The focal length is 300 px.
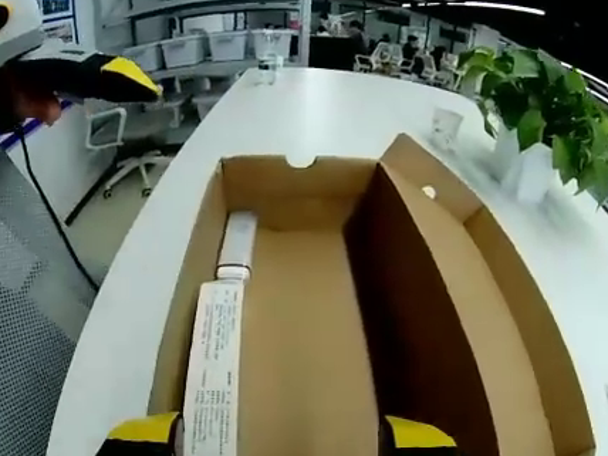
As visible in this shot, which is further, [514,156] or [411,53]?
[411,53]

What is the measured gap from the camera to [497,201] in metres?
0.456

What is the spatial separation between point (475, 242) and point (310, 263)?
0.200 metres

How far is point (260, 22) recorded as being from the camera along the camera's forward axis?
14.256 feet

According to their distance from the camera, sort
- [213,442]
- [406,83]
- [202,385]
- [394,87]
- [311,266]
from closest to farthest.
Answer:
[213,442], [202,385], [311,266], [394,87], [406,83]

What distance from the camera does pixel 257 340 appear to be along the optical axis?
0.217 metres

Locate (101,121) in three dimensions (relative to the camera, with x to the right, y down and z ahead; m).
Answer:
(-1.322, -0.789, 1.608)

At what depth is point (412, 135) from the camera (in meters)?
0.643

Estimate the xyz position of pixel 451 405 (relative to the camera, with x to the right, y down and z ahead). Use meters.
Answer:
(0.083, 0.092, 0.128)

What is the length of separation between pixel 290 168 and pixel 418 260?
0.478ft

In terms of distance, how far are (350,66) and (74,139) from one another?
2.296 m

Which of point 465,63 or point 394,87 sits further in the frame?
point 394,87

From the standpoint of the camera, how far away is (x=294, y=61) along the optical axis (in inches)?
75.39

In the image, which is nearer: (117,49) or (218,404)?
(218,404)

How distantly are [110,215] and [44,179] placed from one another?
0.498 metres

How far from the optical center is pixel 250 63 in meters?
1.834

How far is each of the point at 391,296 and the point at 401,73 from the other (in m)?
5.480

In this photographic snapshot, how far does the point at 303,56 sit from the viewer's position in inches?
71.89

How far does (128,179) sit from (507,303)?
7.394 feet

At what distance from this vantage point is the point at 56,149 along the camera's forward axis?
1311 mm

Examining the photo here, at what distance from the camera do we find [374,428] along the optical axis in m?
0.167

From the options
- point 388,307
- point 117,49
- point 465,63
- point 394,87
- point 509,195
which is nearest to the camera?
point 388,307

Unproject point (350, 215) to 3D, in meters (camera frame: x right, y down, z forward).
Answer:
(0.049, -0.014, 0.317)
